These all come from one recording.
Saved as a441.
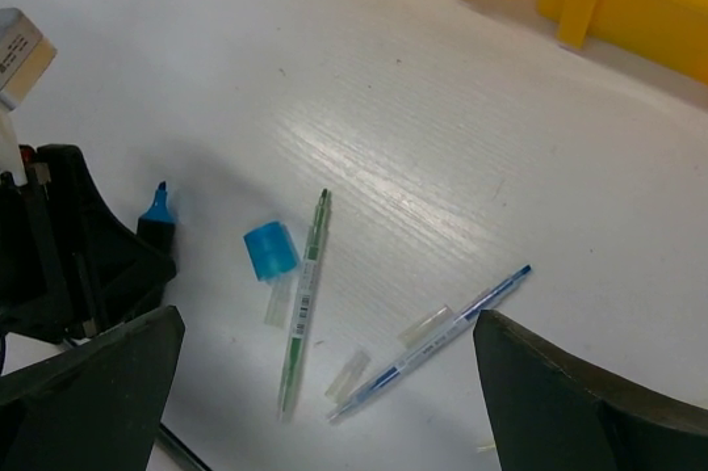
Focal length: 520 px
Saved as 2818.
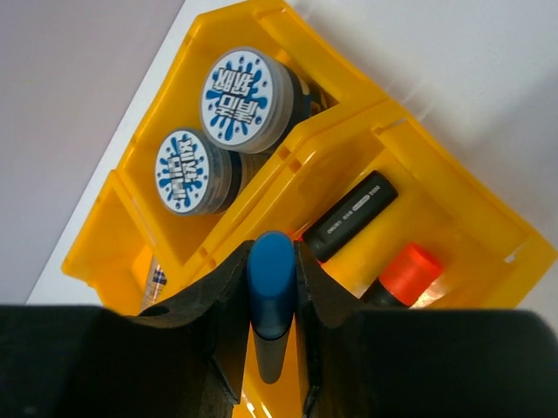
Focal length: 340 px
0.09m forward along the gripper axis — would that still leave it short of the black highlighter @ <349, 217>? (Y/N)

N.

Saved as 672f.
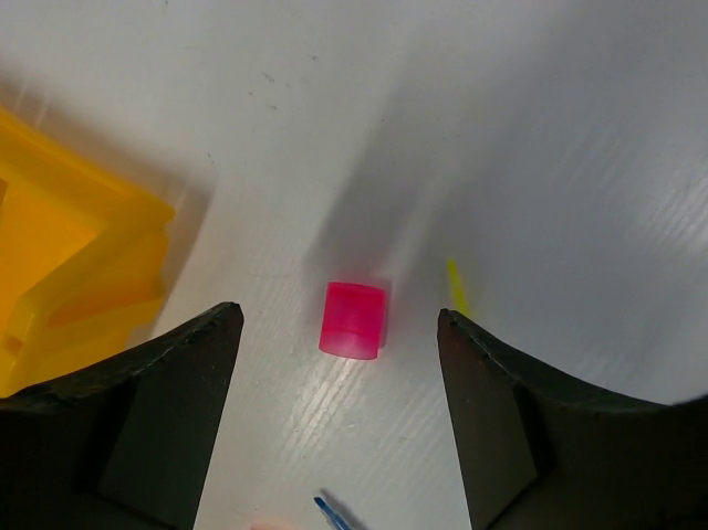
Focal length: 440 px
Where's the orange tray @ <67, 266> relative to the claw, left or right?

left

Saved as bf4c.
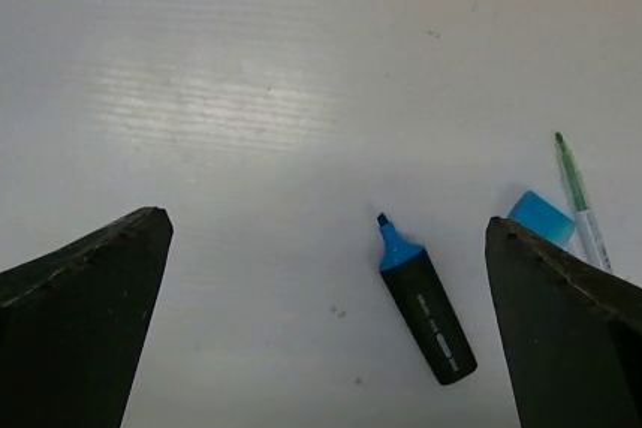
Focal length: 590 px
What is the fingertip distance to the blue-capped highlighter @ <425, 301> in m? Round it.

0.18

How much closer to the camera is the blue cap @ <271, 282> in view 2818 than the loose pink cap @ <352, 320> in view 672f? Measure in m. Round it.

0.07

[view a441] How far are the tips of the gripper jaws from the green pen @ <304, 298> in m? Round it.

0.17

